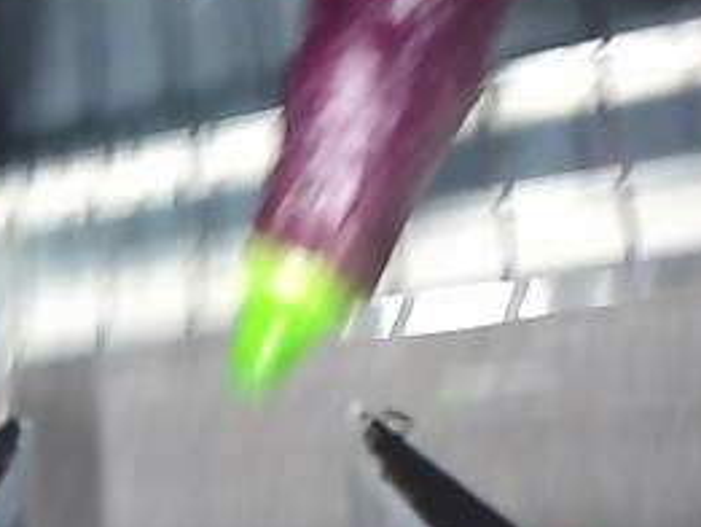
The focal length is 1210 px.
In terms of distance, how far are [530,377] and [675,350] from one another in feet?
0.116

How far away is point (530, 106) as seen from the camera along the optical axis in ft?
0.942

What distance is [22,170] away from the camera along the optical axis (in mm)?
320

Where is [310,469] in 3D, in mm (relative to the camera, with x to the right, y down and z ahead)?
(-11, 56, 333)

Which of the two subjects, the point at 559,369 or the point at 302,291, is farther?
the point at 559,369

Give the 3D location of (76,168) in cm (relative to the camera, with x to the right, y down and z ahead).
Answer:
(-7.2, -2.5, 31.2)

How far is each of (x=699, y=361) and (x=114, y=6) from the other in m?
0.184

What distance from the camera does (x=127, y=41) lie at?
33.9 cm

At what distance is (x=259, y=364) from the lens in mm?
246

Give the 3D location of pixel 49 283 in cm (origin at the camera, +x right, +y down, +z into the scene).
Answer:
(-9.3, 0.7, 36.9)

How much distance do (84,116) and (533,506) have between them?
158 millimetres

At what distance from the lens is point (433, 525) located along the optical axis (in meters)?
0.107

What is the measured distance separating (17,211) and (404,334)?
0.362 ft

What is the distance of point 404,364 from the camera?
0.330 m

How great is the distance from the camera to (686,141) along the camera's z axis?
293mm

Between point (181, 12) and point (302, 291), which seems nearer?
point (302, 291)

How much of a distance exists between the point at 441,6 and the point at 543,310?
119 mm

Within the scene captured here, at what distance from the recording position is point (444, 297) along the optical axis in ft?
1.076

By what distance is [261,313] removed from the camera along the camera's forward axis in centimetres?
24.0

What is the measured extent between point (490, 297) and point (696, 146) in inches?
2.52
